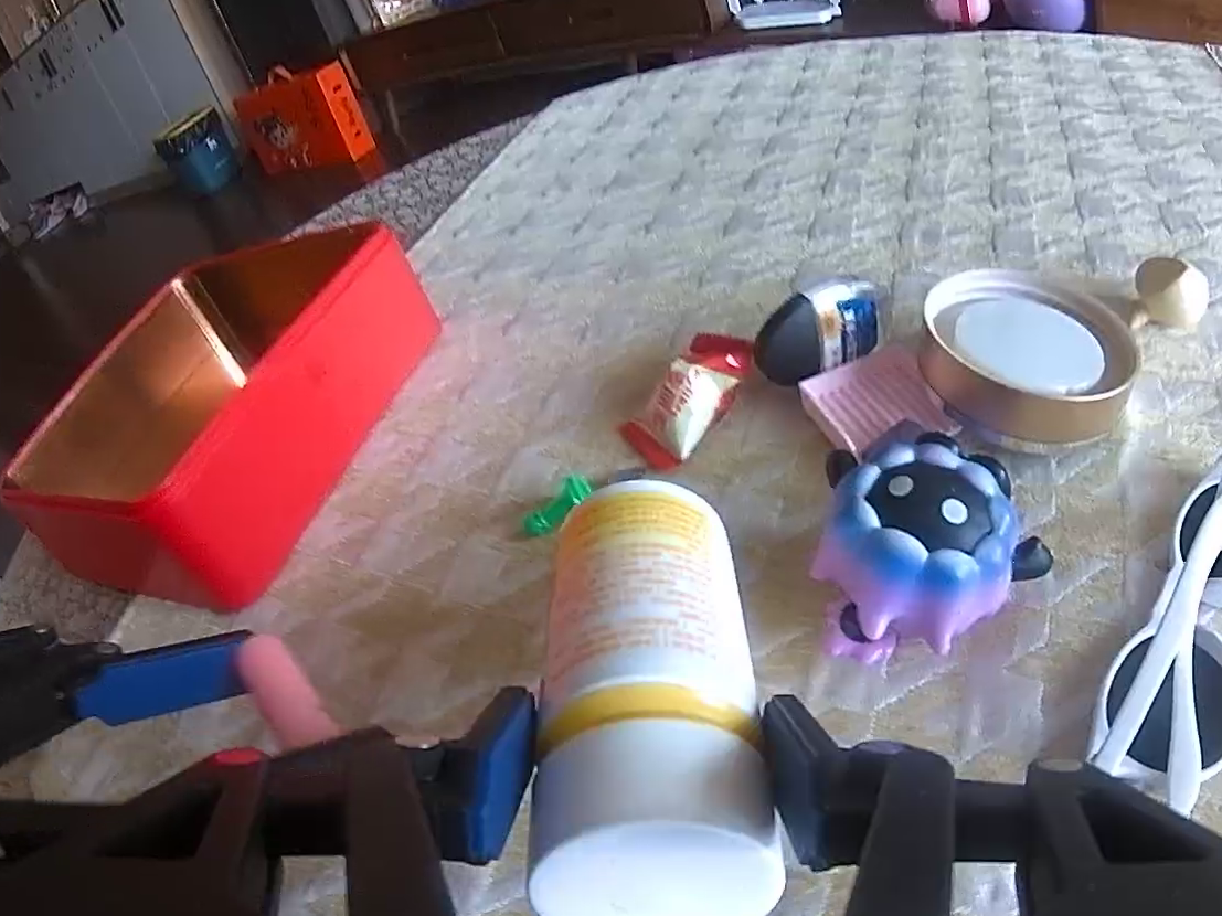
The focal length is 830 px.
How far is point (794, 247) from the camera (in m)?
0.360
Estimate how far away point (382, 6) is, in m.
1.897
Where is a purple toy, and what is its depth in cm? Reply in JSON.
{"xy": [924, 553], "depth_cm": 18.6}
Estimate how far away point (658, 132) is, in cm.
48.9
